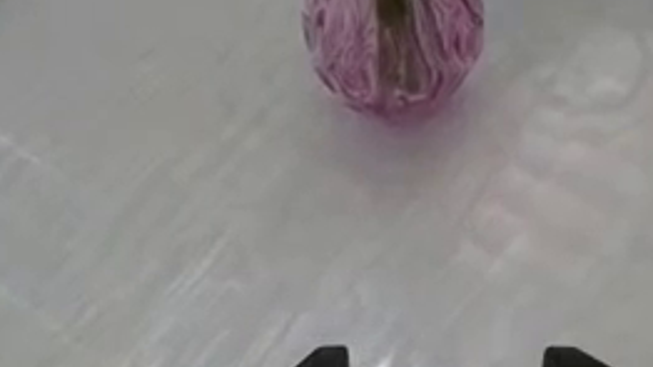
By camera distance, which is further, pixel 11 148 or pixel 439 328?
pixel 11 148

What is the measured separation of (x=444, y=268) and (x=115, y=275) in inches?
4.52

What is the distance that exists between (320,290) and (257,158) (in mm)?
57

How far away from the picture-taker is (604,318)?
0.255 meters

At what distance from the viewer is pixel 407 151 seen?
0.959ft

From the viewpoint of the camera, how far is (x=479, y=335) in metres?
0.258

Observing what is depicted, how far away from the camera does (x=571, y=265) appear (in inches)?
10.41

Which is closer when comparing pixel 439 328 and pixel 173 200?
pixel 439 328

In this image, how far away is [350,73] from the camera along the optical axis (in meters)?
0.268

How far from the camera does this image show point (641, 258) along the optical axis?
26.2 centimetres

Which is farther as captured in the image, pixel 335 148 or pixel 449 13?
pixel 335 148

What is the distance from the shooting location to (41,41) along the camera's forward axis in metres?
0.337

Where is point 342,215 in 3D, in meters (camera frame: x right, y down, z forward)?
(0.006, 0.012, 0.284)

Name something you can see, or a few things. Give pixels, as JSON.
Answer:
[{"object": "clear purple vase", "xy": [377, 3]}]

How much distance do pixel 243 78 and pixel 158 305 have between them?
94 millimetres

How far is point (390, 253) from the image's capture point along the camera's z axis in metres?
0.275

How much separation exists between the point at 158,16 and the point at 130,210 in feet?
0.282

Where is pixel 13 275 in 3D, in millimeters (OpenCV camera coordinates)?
(-111, 33, 292)
